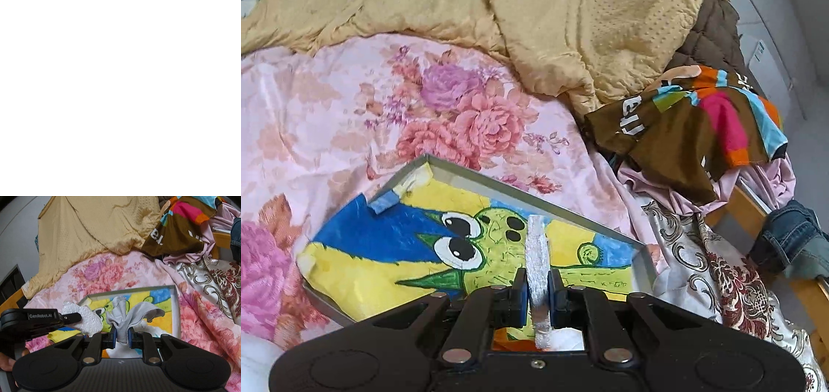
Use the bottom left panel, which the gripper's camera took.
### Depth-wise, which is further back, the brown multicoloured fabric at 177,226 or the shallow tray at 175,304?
brown multicoloured fabric

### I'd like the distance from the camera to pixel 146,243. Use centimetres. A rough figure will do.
49

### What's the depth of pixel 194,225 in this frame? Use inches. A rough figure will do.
11

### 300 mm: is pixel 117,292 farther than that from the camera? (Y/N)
Y.

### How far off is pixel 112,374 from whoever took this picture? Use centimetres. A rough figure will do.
5

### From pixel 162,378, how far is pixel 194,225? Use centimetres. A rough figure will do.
47

